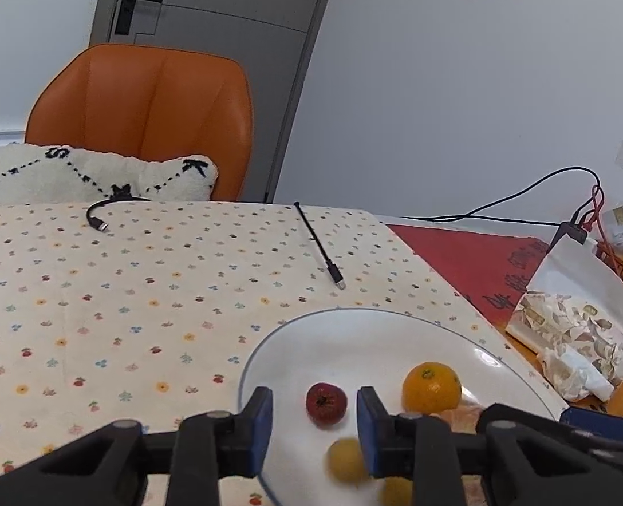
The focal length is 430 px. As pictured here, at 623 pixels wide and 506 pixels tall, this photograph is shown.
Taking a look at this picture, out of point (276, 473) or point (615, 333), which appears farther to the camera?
point (615, 333)

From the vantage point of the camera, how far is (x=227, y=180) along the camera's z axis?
0.780m

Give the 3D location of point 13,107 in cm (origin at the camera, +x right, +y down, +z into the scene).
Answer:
(-109.6, -57.1, 122.7)

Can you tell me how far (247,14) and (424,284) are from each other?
1.476 m

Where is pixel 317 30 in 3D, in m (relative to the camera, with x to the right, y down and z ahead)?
(0.022, -0.952, 1.641)

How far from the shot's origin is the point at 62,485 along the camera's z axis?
0.190 feet

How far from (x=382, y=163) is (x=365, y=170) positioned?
0.087 meters

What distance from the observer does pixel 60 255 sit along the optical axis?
1.074 feet

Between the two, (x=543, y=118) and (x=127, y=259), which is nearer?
(x=127, y=259)

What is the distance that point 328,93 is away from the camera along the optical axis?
1.582 metres

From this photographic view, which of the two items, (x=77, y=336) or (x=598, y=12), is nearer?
(x=77, y=336)

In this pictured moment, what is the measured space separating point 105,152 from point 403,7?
3.338ft

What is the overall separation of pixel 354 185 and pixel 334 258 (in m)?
1.035

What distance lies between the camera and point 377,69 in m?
1.329

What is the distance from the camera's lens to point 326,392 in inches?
9.14

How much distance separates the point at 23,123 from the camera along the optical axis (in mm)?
1278

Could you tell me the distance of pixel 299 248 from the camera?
1.459 feet

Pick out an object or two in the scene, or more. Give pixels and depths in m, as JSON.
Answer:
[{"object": "white plate", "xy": [299, 349], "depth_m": 0.260}, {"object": "blurred small yellow fruit", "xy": [346, 461], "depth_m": 0.205}, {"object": "small red fruit", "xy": [326, 403], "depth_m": 0.229}, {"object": "mandarin", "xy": [431, 386], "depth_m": 0.246}]
